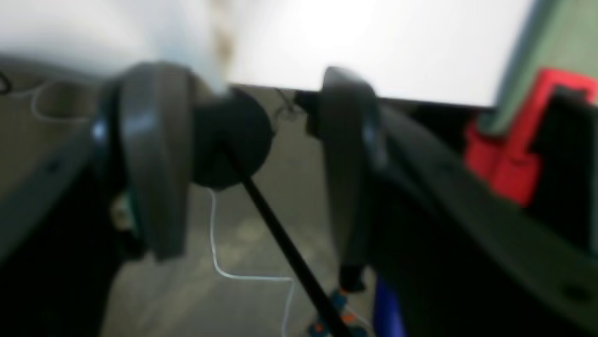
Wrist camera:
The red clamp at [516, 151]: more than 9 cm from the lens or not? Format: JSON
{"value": true}
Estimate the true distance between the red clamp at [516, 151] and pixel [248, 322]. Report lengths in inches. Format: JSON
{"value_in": 41.6}
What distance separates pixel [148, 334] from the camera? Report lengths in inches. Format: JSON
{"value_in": 41.6}
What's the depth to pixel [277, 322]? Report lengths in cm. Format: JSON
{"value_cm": 118.9}
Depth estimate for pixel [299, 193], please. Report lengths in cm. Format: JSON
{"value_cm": 103.6}
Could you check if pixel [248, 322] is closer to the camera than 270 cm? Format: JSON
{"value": true}
